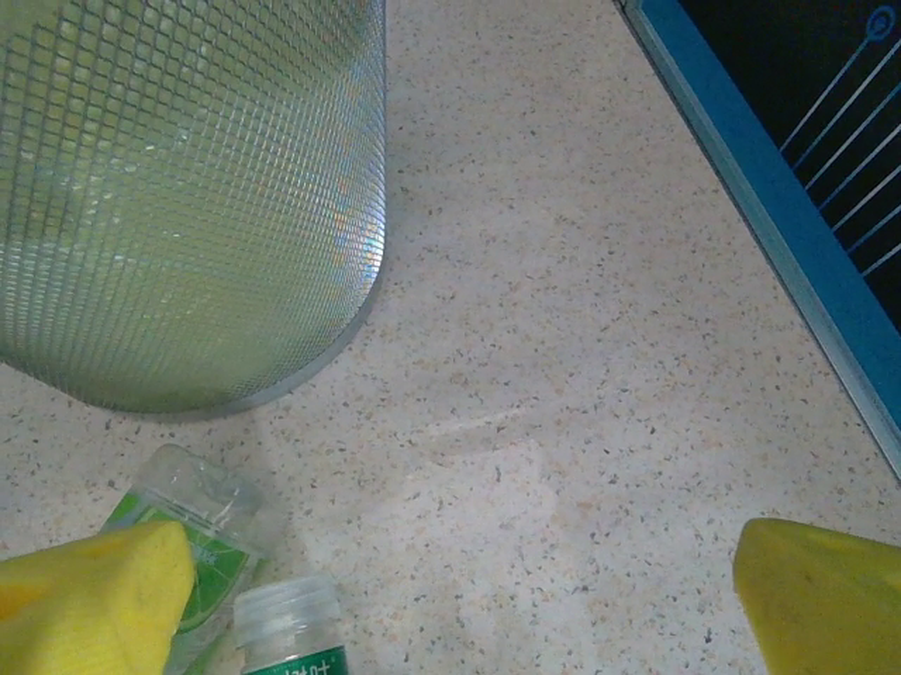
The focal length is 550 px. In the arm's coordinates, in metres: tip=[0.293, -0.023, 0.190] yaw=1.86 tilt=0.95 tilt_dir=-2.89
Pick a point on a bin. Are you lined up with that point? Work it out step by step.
Bin: pixel (183, 211)
Where the gripper would land if lowered straight down: (442, 603)
Offset right in the picture ≈ -0.077 m
Offset up in the picture ≈ 0.094 m
Picture right, in the arm's axes = (cos(yaw), sin(yaw)) = (cos(1.86), sin(1.86)) = (-0.285, 0.958)
Picture up, in the arm's axes = (-sin(yaw), cos(yaw)) = (-0.958, -0.285)
Move = offset right × picture right + offset up × picture up = -0.077 × (-0.285, 0.958) + 0.094 × (-0.958, -0.285) = (-0.068, -0.101) m
Target = tip + move = (0.293, -0.023) + (-0.068, -0.101) = (0.225, -0.124) m
Length of the move = √((-0.068)² + (-0.101)²) = 0.122 m
Lined up (within 0.02 m)? 0.122 ≥ 0.02, so no
